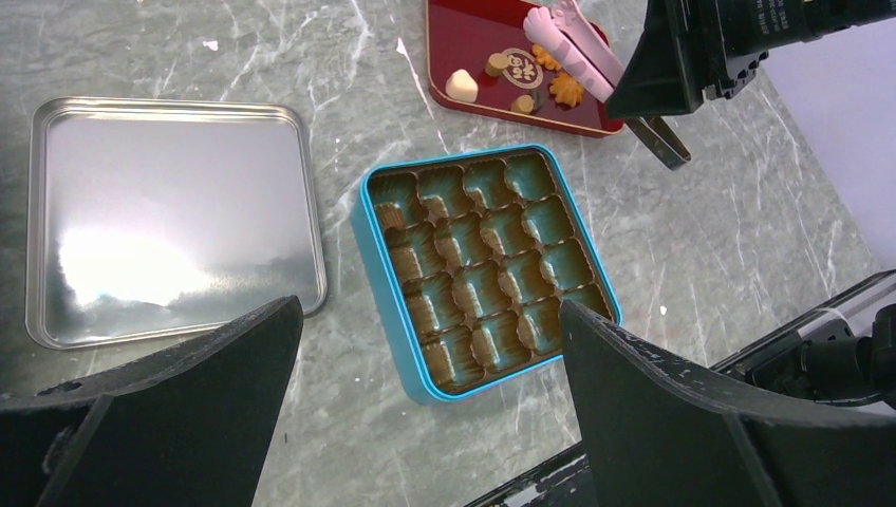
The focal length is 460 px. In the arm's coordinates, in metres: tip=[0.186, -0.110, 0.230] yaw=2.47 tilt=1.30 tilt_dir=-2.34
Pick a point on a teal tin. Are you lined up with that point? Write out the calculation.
Teal tin: pixel (477, 245)
Spot straight below the gripper: (332, 385)
Error right in the image ≈ 0.106 m
Error up in the image ≈ 0.122 m
Image right, in the arm's axes = (cos(yaw), sin(yaw)) = (cos(2.47), sin(2.47)) = (-0.783, 0.622)
Image up, in the arm's axes = (-sin(yaw), cos(yaw)) = (-0.622, -0.783)
Move = error right × image right + error up × image up = 0.106 × (-0.783, 0.622) + 0.122 × (-0.622, -0.783) = (-0.159, -0.030) m
New position = tip + move = (0.186, -0.110) + (-0.159, -0.030) = (0.027, -0.140) m
Distance to move = √((-0.159)² + (-0.030)²) = 0.162 m
Lined up (within 0.02 m)? 0.162 ≥ 0.02, so no
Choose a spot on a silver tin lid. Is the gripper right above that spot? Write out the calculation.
Silver tin lid: pixel (175, 235)
Spot straight below the gripper: (332, 385)
Error right in the image ≈ -0.127 m
Error up in the image ≈ 0.101 m
Image right, in the arm's axes = (cos(yaw), sin(yaw)) = (cos(2.47), sin(2.47)) = (-0.783, 0.622)
Image up, in the arm's axes = (-sin(yaw), cos(yaw)) = (-0.622, -0.783)
Move = error right × image right + error up × image up = -0.127 × (-0.783, 0.622) + 0.101 × (-0.622, -0.783) = (0.037, -0.158) m
New position = tip + move = (0.186, -0.110) + (0.037, -0.158) = (0.223, -0.268) m
Distance to move = √(0.037² + (-0.158)²) = 0.162 m
Lined up (within 0.02 m)? 0.162 ≥ 0.02, so no
